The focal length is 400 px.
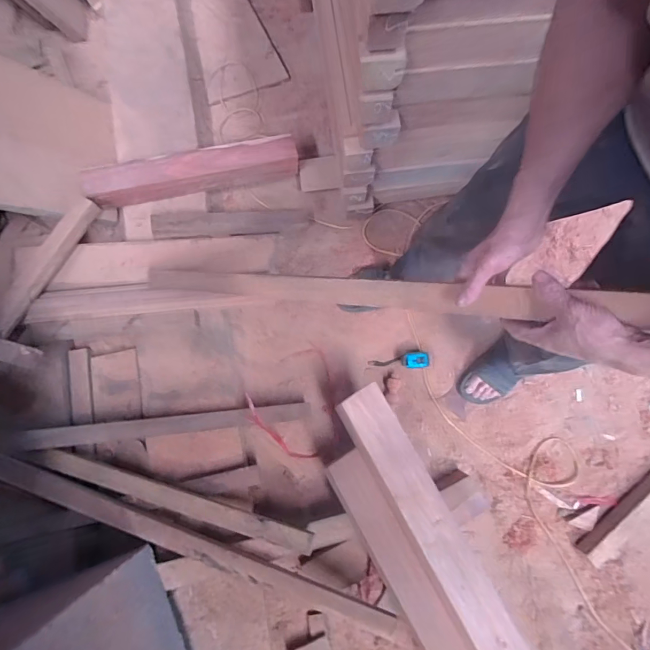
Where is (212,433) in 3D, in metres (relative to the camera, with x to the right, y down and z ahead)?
(-0.288, 0.279, 1.016)

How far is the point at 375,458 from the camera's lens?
86.1cm

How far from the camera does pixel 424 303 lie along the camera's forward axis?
57.3cm

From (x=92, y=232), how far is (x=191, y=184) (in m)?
0.32

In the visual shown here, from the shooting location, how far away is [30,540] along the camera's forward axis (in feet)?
2.91

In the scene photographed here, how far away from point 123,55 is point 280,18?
0.56 meters

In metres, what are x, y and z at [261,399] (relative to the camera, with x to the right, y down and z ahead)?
(-0.171, 0.199, 1.060)

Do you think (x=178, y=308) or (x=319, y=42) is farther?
(x=319, y=42)

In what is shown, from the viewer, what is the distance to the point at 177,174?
3.458ft

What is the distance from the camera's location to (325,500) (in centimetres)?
103.8

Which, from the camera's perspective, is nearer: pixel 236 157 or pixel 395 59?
pixel 395 59

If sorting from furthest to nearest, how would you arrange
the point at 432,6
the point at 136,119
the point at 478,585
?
the point at 136,119
the point at 478,585
the point at 432,6

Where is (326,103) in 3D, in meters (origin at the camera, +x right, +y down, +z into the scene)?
(0.004, -0.703, 1.260)

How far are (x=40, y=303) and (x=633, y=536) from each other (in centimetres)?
158.3

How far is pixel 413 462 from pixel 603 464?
1.813ft

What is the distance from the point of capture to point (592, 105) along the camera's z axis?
1.248 ft

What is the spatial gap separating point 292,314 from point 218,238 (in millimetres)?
286

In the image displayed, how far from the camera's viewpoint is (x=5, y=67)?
3.437 feet

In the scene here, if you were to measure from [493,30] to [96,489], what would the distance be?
1205 millimetres

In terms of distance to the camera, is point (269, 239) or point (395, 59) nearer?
point (395, 59)

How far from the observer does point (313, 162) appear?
3.867ft

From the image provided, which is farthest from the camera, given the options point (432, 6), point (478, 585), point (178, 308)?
point (178, 308)

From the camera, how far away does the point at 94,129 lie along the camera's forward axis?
3.953 ft
